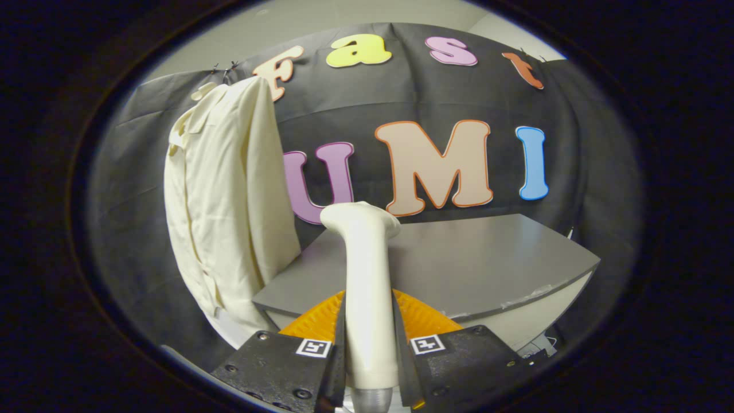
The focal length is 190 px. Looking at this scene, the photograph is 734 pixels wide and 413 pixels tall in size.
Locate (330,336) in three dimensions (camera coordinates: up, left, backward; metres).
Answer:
(-0.072, 0.022, -0.075)

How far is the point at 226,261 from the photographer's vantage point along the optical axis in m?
0.22

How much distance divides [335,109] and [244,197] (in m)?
0.45

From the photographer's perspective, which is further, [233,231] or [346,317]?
[233,231]

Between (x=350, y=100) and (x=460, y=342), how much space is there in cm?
64.6

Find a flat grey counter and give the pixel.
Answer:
(487, 263)

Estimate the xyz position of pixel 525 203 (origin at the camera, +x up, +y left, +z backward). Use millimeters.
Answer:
(46, -565, -524)

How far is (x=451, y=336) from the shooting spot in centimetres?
6.1

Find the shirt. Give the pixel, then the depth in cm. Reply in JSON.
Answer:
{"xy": [229, 200], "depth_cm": 20.9}

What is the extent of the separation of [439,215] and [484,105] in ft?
1.55

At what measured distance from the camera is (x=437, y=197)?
1.842ft

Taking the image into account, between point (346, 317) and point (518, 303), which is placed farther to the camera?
point (518, 303)

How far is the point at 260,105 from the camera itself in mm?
208

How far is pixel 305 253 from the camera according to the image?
12.91 inches

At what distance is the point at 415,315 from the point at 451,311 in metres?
0.09

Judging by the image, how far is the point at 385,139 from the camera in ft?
1.69

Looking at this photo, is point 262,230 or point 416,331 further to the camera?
point 262,230

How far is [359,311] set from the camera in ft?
0.34

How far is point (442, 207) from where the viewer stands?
573 mm

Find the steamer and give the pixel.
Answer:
(367, 287)
